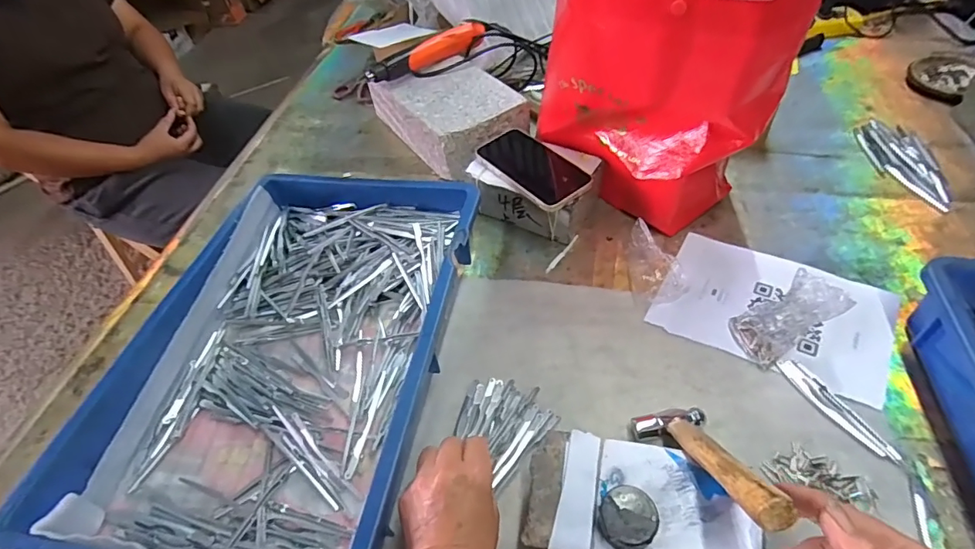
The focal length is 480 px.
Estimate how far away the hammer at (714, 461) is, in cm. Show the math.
Opposite edges: (636, 416), (793, 524)
True span parallel to the image plane ≈ 13.6 cm
Span in pixels = √((793 - 636)² + (524 - 416)²) = 191 px
Depth = focal length × true span / span in pixels = 480 × 13.6 / 191 = 34.2 cm
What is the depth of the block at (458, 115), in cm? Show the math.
Opposite edges: (373, 108), (529, 108)
True span parallel to the image plane ≈ 23.7 cm
Span in pixels = 529 - 373 = 156 px
Depth = focal length × true span / span in pixels = 480 × 23.7 / 156 = 72.9 cm
